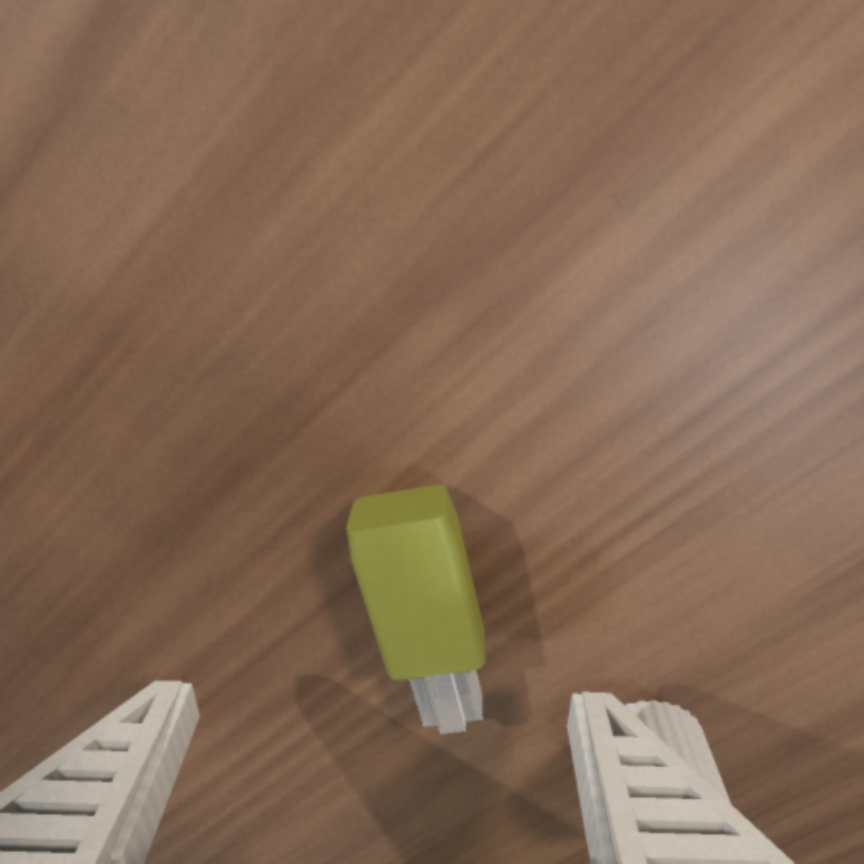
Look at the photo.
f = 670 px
the plug alignment move from the tool axis (m; use signs: + is right and down):
+0.01, -0.02
hand move to point column 189, row 276 (m; count right and down and forward as positive):
-0.03, -0.07, +0.02
required TCP move to reach point column 310, row 189 (m; positive means right and down and forward):
-0.01, -0.08, +0.02
gripper lateral delta to point column 741, row 698 (m; count right as positive):
+0.07
